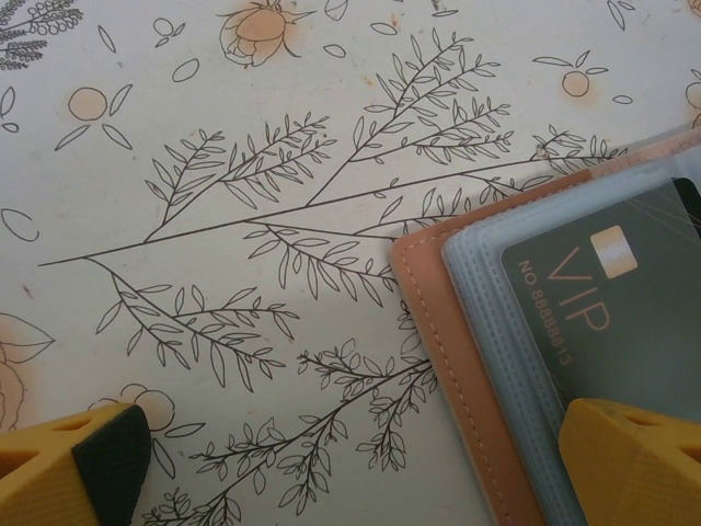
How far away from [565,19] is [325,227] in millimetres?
96

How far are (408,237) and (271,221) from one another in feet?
0.11

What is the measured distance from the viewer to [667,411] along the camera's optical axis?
9.9 cm

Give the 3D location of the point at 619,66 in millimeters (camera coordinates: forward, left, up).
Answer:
(126, -81, 58)

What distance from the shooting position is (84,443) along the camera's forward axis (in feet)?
0.24

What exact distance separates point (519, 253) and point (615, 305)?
2.5cm

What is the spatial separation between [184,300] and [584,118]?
11.9cm

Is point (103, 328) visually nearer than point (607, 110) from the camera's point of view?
Yes

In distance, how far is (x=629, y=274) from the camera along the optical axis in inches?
3.97

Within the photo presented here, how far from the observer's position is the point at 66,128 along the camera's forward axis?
0.11 metres

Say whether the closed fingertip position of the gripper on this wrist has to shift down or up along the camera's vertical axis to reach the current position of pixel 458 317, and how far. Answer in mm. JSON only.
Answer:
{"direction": "up", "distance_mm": 22}

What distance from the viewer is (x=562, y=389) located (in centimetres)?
9.6

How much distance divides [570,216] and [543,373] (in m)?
0.04

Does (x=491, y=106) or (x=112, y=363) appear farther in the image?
(x=491, y=106)

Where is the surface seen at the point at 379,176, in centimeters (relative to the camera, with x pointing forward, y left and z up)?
(11.3, -0.9, 2.3)

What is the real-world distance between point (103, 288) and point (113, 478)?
42 millimetres

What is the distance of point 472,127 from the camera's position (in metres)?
0.12

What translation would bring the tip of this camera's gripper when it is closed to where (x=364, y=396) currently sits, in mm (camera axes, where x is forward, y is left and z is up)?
(10, -2, 3)

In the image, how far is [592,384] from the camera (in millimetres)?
96

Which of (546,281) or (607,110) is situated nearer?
(546,281)

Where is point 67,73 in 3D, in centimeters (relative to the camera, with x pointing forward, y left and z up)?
(10.9, 7.1, 4.8)

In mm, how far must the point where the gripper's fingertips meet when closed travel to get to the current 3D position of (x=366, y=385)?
12

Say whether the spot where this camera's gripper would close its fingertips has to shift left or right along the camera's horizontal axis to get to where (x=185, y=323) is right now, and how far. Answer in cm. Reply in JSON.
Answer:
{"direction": "left", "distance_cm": 4.0}

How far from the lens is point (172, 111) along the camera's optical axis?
110 millimetres

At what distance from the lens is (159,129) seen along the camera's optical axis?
109 millimetres
